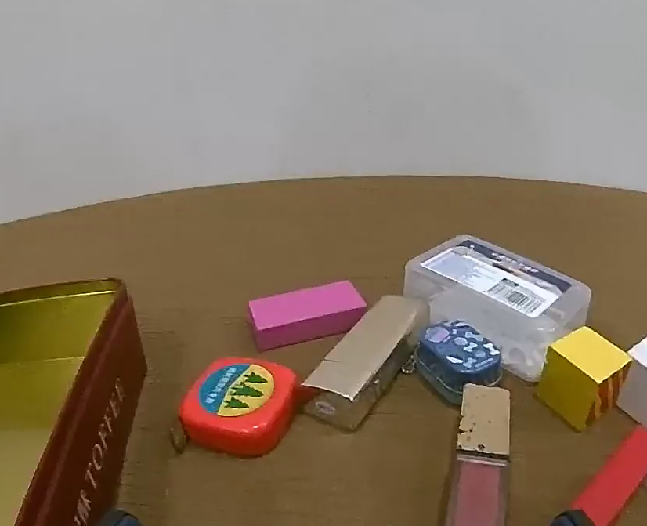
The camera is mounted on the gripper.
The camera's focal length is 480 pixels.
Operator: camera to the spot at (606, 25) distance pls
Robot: 37.9 cm.
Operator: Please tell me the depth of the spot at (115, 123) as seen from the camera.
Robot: 47.4 cm.
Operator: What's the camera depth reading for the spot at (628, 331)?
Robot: 22.0 cm.
